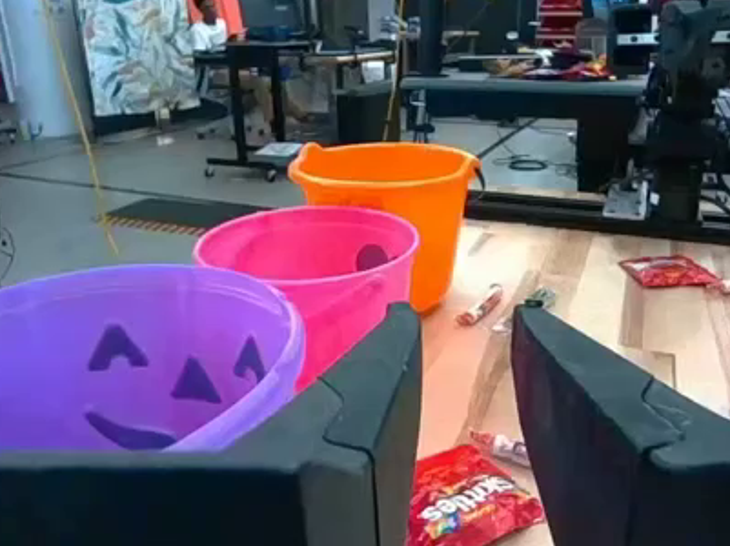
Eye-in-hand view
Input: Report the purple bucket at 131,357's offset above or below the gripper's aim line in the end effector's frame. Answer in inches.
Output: The up/down move of the end effector in its own frame that lines it up with the purple bucket at 131,357 is 4.3 in down.
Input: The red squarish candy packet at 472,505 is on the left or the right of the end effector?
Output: Should be right.
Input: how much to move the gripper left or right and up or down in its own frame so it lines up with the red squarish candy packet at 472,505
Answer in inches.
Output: The gripper should go 0.7 in right and 7.2 in down.
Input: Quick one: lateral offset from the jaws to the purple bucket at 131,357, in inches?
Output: About 6.1 in left.
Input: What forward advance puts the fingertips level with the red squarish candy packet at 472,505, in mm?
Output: It's 139 mm.
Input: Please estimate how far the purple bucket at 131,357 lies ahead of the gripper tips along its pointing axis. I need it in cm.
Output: 16.2 cm ahead.
